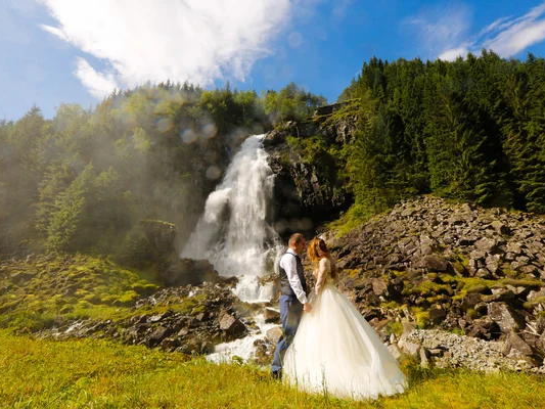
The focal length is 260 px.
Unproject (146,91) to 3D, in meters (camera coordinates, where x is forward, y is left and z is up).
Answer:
(58.99, 28.11, 25.40)

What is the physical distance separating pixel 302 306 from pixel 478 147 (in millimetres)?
27657

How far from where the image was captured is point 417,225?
20220mm

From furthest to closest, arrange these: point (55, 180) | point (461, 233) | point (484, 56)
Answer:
point (484, 56) > point (55, 180) > point (461, 233)

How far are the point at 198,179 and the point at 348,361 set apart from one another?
39.4m

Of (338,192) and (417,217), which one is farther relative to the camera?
(338,192)

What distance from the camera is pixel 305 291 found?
4569 millimetres

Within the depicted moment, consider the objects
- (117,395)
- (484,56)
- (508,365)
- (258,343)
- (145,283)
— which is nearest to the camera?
(117,395)

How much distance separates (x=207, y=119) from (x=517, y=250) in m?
49.3

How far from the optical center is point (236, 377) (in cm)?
494

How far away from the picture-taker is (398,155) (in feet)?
101

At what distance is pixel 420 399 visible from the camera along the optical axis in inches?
129

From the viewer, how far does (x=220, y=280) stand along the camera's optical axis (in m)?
23.4

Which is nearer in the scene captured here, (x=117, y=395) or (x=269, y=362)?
(x=117, y=395)

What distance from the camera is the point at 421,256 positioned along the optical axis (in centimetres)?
1430

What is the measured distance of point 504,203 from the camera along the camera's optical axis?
21.6 meters

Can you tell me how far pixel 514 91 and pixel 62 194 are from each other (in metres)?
48.5

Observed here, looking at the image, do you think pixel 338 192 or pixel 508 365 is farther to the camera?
pixel 338 192

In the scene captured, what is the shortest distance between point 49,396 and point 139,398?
1892 millimetres

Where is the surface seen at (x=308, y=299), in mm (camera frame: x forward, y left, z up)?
(4764, -682, -1775)

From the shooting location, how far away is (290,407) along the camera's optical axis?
3035 millimetres

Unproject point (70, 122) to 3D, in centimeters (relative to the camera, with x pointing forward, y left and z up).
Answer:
(3715, 2812, 1148)

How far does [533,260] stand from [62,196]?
36.8 metres
